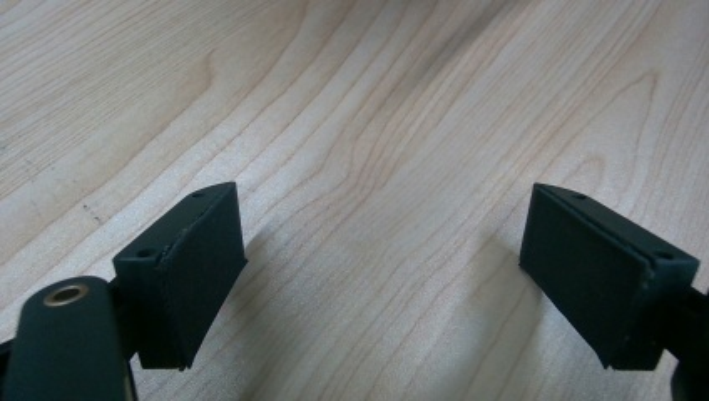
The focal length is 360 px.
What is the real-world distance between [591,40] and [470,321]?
0.12 metres

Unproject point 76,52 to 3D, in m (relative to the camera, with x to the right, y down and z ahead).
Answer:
(-0.106, -0.056, 0.136)

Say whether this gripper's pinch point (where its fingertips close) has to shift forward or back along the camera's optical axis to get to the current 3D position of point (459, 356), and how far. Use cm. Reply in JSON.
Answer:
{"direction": "back", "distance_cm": 2.4}

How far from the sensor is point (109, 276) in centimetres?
9.6

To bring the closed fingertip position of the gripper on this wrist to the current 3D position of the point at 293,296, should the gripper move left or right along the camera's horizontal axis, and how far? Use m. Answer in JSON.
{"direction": "left", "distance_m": 0.026}

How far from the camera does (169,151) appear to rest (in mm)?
117

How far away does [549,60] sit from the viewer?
135mm

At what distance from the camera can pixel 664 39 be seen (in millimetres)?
140

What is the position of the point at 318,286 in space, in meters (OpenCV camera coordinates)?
(-0.010, 0.023, 0.098)

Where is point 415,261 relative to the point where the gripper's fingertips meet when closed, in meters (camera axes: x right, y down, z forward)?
(0.007, 0.009, -0.013)

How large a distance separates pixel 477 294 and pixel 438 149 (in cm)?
4.7

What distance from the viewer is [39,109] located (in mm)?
125

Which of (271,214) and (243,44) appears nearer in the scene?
(271,214)

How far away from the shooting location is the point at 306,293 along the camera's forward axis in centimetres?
9.7

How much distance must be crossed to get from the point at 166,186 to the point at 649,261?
0.391 ft

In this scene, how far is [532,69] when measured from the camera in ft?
0.44

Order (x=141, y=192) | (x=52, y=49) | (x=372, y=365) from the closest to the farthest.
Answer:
(x=372, y=365) → (x=141, y=192) → (x=52, y=49)

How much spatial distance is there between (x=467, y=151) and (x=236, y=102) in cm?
8.0

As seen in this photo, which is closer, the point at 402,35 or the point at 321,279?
the point at 321,279

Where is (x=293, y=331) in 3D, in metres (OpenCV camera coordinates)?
(-0.016, 0.033, 0.093)

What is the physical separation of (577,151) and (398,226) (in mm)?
65

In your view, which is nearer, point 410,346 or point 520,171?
point 410,346

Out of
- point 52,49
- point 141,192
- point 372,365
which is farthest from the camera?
point 52,49

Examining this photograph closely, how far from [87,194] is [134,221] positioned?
19 millimetres

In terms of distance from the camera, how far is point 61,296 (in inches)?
2.37

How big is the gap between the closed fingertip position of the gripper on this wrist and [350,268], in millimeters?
20

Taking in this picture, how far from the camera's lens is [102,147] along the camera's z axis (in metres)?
0.12
